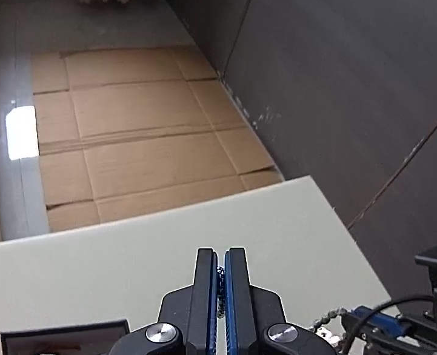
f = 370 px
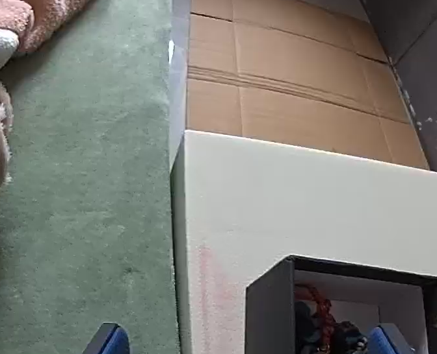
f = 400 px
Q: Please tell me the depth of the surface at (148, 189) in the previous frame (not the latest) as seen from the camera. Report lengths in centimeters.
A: 97 cm
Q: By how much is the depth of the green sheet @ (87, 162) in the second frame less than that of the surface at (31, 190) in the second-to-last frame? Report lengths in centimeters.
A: 62 cm
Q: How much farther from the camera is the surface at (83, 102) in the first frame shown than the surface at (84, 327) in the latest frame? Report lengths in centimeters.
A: 92 cm
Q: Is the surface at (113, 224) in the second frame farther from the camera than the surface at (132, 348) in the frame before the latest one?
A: Yes
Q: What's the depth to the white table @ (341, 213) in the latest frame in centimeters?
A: 28 cm
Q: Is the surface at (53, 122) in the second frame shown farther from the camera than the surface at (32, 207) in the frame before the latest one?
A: No
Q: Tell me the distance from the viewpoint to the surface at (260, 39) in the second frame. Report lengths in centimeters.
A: 109 cm
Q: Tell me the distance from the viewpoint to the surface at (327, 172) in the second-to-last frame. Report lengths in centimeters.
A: 96 cm
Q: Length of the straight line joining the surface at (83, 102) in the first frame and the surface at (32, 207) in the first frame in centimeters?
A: 42 cm
